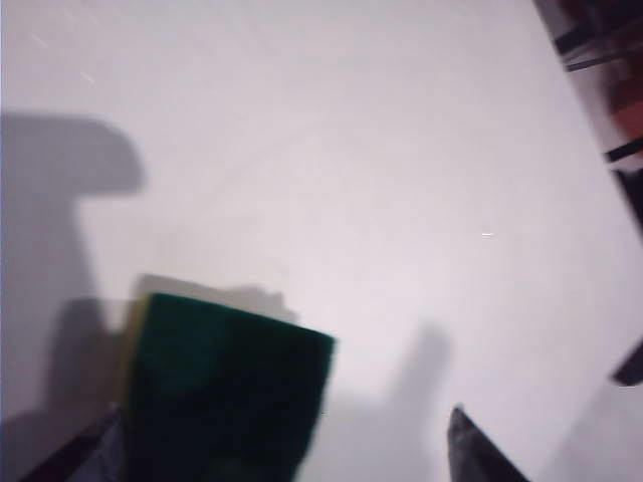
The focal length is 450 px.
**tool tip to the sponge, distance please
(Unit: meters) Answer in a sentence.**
The distance separating the sponge from the fingertips is 0.053 meters.

